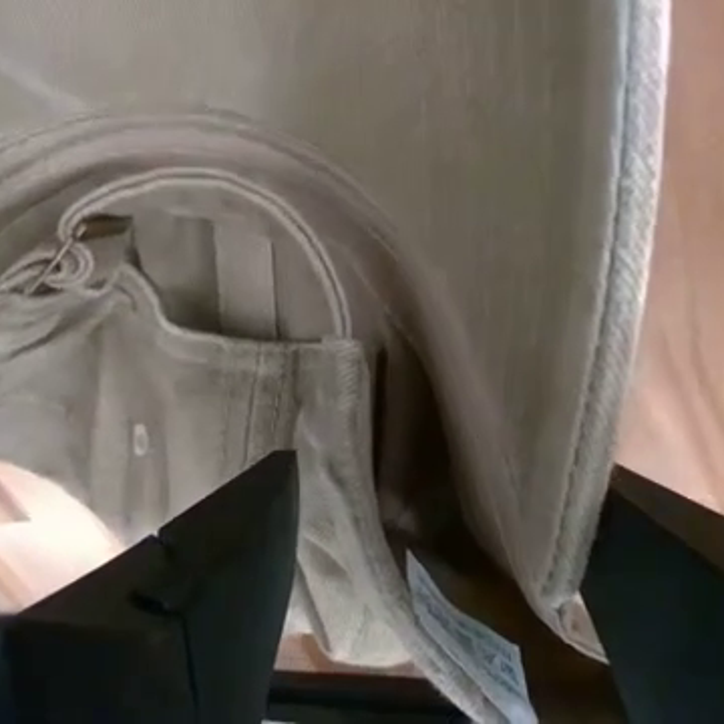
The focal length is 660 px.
How much does the wrist need to advance for the fingertips to be even with the beige hat?
Answer:
4.0cm
Gripper needs to face the beige hat. What's the shift across and up/down?
Answer:
left: 3.2cm; up: 3.6cm
